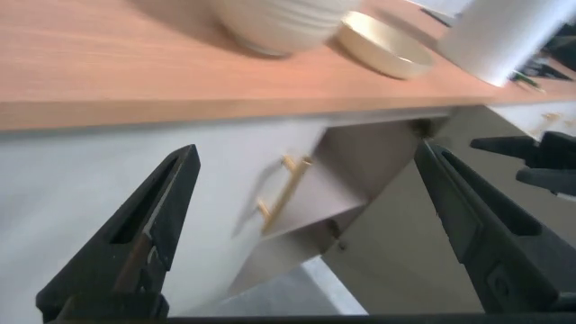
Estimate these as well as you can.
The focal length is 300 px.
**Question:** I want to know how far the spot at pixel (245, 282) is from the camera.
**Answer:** 76.5 cm

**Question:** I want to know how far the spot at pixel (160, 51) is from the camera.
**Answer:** 18.7 cm

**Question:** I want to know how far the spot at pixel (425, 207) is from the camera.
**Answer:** 64.8 cm

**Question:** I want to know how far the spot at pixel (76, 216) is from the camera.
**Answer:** 22.5 cm

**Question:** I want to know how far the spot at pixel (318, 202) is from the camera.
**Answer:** 68.9 cm

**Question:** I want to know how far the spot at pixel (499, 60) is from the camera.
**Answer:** 54.4 cm

